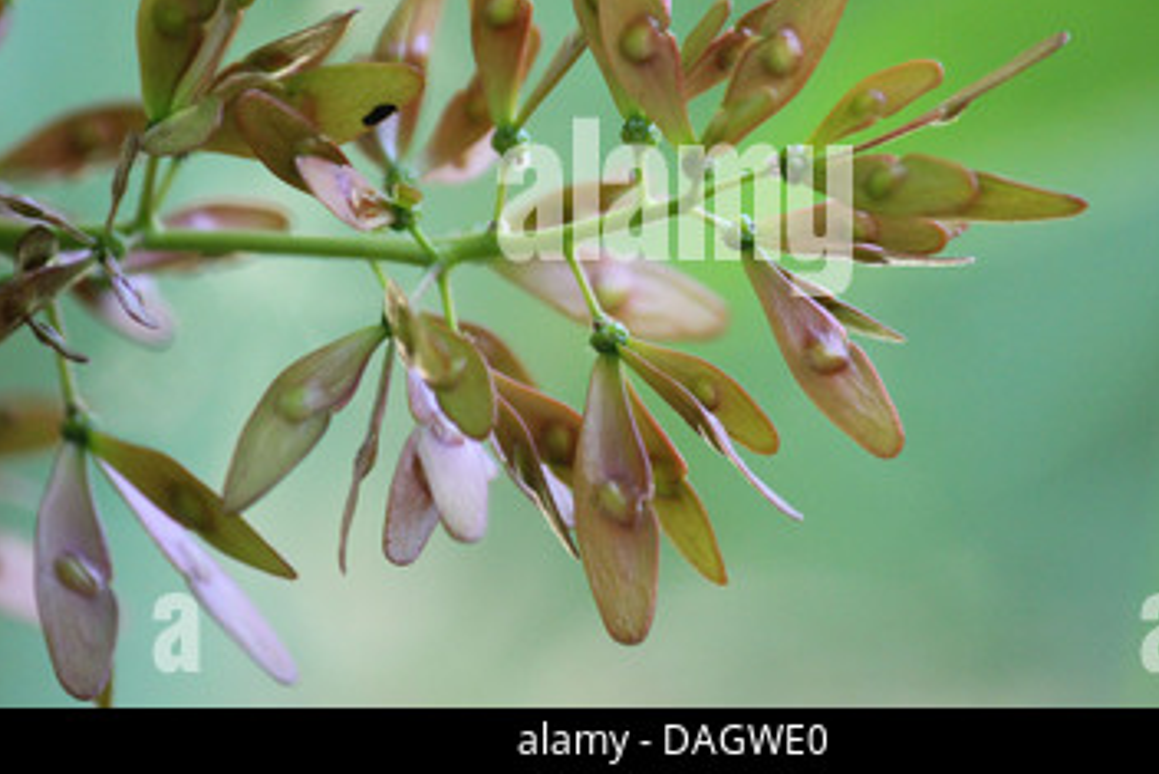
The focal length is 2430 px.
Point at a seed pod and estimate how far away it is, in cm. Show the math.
Location: (617, 508)
Endpoints: (600, 357), (630, 643)
Apparent size = √((630 − 600)² + (643 − 357)²) = 288 px
Real size ≈ 3.8 cm
Distance from the camera = focal length × real size ÷ apparent size = 2430 × 3.8 ÷ 288 = 32.1 cm
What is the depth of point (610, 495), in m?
0.32
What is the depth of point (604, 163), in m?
0.35
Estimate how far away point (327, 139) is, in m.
0.32
